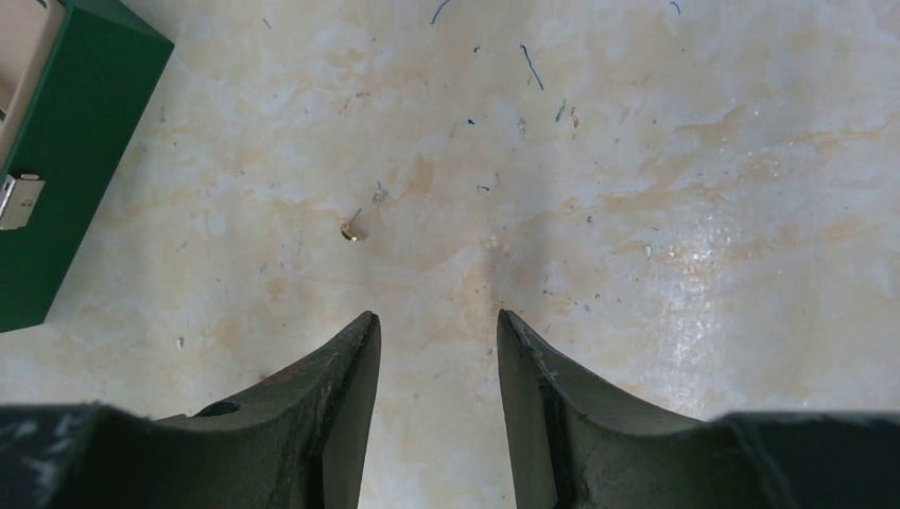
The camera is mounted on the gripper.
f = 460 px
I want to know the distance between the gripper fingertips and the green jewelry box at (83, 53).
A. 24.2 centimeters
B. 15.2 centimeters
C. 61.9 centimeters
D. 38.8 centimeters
A
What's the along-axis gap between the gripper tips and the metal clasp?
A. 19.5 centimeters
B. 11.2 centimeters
B
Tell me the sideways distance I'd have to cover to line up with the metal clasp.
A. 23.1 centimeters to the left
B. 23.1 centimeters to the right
A
